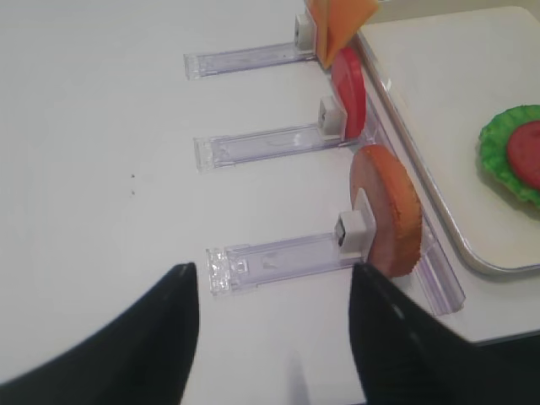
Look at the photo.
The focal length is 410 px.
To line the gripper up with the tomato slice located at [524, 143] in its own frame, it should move 22.5 centimeters to the right and 3.1 centimeters down.
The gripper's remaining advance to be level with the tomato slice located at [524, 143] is 25.0 centimeters.
